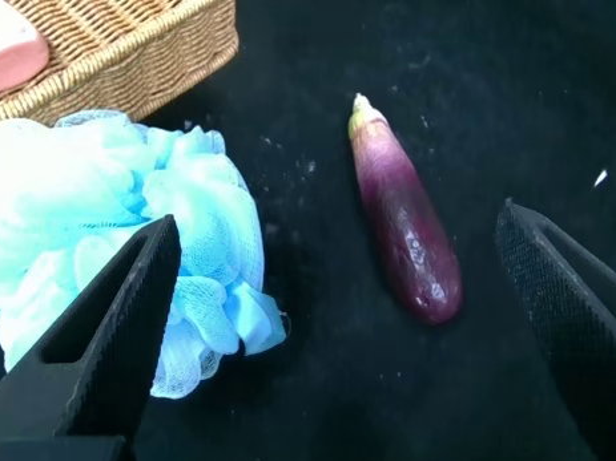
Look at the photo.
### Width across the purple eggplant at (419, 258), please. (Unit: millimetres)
I'd say 39 millimetres.

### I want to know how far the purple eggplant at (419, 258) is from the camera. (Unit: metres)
Its depth is about 0.251 metres.

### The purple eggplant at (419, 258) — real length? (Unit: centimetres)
I'd say 15.1 centimetres.

